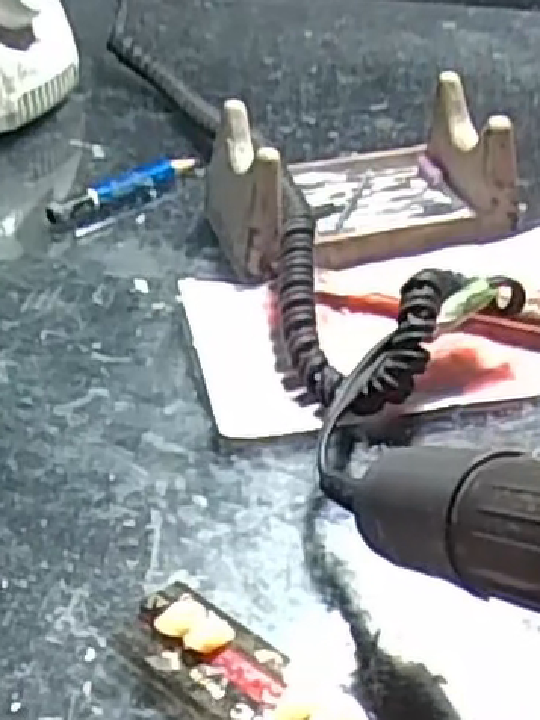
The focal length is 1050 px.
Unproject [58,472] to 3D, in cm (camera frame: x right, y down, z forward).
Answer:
(-5.7, 3.0, 27.9)

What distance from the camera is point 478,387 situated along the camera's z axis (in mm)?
306

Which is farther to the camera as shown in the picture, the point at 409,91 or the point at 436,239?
the point at 409,91

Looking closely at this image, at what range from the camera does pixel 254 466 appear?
0.282m

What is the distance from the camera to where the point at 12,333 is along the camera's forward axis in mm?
331

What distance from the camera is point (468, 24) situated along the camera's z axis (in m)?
0.557

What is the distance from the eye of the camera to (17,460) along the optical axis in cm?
28.3

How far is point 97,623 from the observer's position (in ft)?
0.778

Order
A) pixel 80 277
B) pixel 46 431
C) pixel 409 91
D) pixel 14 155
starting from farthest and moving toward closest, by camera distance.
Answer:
pixel 409 91
pixel 14 155
pixel 80 277
pixel 46 431

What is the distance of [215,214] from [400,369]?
12.4cm

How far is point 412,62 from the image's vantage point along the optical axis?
1.706 feet

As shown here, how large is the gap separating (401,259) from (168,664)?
0.179 metres

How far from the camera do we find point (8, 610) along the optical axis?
9.47 inches

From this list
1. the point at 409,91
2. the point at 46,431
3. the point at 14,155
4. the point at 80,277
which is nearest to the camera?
the point at 46,431

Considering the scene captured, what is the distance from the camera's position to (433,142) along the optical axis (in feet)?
1.300

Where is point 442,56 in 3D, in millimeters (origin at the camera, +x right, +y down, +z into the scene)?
(84, -149, 528)

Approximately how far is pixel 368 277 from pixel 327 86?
0.572 feet

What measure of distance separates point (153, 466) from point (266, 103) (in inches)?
9.62

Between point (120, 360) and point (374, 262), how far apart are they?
3.69 inches

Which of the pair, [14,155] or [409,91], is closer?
[14,155]

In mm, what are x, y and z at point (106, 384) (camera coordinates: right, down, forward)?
(-49, 7, 310)

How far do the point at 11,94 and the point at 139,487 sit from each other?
227 millimetres

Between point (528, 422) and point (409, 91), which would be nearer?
point (528, 422)
